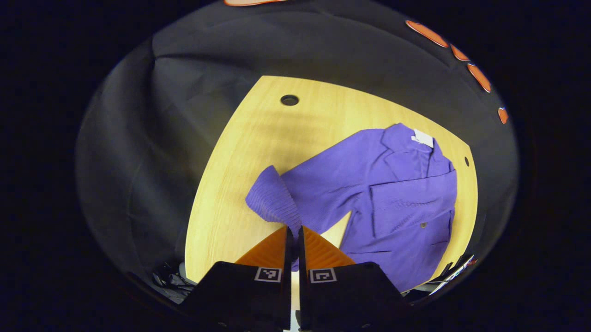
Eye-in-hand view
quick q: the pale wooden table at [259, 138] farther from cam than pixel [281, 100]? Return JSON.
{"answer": false}
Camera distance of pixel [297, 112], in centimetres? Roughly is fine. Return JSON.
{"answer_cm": 36}
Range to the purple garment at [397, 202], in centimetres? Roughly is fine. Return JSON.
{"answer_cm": 27}
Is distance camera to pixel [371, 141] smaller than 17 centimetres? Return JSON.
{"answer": false}
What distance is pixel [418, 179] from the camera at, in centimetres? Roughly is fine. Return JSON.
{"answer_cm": 29}
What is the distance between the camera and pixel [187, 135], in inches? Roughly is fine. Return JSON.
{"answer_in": 27}
